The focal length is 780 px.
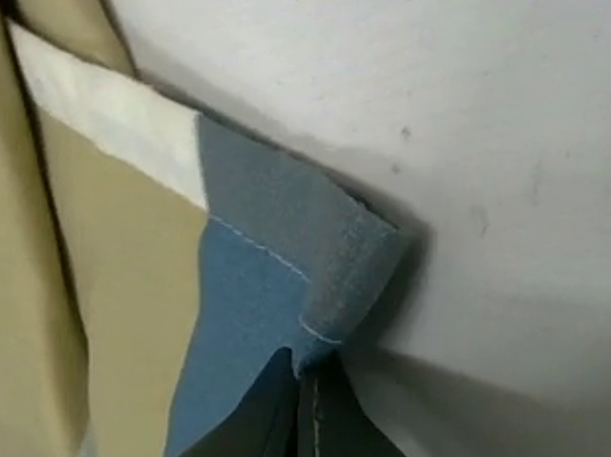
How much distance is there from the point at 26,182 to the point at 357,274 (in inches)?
5.17

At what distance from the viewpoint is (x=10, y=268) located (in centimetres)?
22.6

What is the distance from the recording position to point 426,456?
134 millimetres

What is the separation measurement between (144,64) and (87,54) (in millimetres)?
18

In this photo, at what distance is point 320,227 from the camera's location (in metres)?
0.13

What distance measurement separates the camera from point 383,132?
12.1cm

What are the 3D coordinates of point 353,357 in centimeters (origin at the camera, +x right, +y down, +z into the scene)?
(0.9, 2.4, 14.5)

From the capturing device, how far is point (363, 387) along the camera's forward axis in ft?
0.48

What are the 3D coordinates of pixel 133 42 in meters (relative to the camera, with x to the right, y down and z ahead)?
(-0.042, -0.045, 0.193)

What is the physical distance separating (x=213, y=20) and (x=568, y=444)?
10.4cm

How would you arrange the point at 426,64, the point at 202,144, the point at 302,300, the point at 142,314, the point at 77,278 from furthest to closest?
the point at 77,278, the point at 142,314, the point at 202,144, the point at 302,300, the point at 426,64

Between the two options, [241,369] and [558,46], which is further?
[241,369]

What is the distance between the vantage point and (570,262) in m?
0.10

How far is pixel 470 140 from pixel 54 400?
162mm

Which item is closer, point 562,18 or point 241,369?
point 562,18

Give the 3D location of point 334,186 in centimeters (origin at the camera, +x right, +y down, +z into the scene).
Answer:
(0.5, -0.7, 13.0)

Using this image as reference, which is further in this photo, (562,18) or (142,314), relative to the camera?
(142,314)

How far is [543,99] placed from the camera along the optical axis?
0.308 ft

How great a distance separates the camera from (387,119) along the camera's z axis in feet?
0.39

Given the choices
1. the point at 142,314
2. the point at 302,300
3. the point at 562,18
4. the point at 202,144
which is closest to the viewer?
the point at 562,18

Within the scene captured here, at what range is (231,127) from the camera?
0.16 m

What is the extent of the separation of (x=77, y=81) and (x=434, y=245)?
0.384ft
